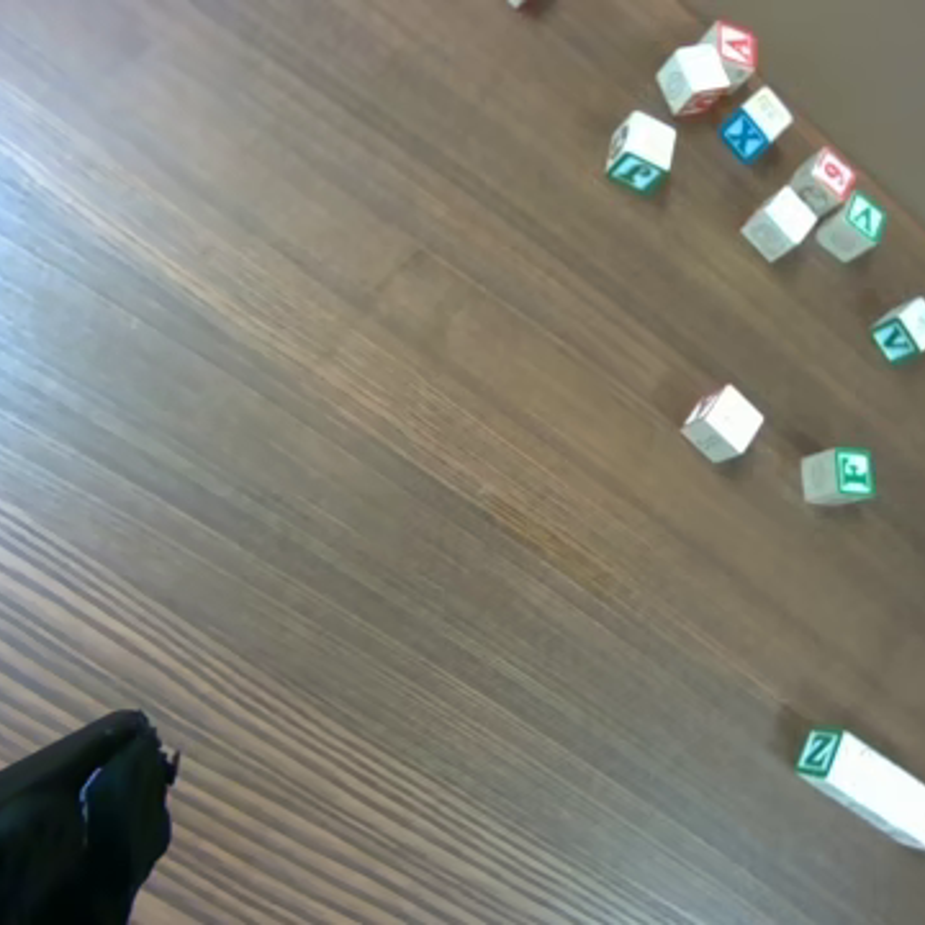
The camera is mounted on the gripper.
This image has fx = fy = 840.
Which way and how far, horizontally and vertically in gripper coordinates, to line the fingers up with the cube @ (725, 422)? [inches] right: 3.5 / down: 4.6
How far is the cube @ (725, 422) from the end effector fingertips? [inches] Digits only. 15.8
